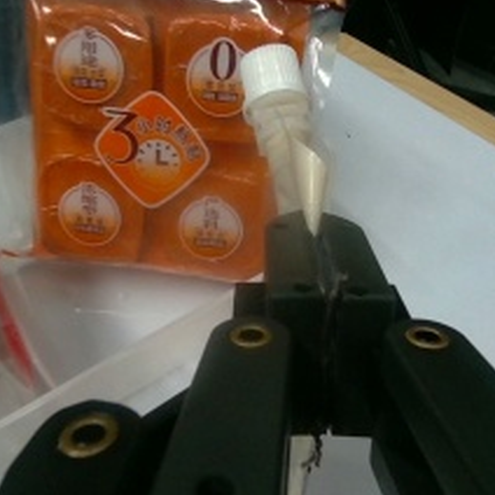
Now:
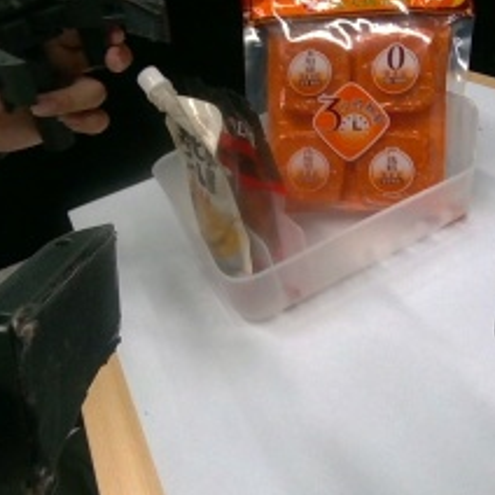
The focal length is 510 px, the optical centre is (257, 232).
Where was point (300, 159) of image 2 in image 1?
[77, 198]
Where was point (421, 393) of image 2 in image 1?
out of view
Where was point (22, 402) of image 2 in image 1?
on the gripper
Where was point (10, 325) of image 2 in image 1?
on the gripper
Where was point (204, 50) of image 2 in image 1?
out of view
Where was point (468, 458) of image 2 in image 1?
out of view
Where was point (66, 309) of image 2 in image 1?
on the gripper
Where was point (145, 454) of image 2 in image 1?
out of view
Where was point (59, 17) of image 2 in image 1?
out of view
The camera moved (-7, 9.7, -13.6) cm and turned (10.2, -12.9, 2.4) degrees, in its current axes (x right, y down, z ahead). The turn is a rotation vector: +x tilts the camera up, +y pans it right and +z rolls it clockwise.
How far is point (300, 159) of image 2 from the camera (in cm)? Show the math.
Match in image 1: (77, 198)
Lens distortion: small
Corrected for the turn = (77, 198) rotated by (-10.2, 12.9, -2.4) degrees = (199, 294)
Parallax in y = 294 - 159 = 135 px
Pixels from centre = 294 - 232 = 62 px
Depth = (focal length × move down - pixels from centre × move ahead) / parallax = (510 × 9.7 - 62 × (-13.6)) / 135 = (4947 - (-843.2)) / 135 = 5790.2 / 135 = 42.9 cm
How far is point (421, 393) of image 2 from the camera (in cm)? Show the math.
Match in image 1: out of view, so can't triangulate
Estimated depth ≈ 29.9 cm
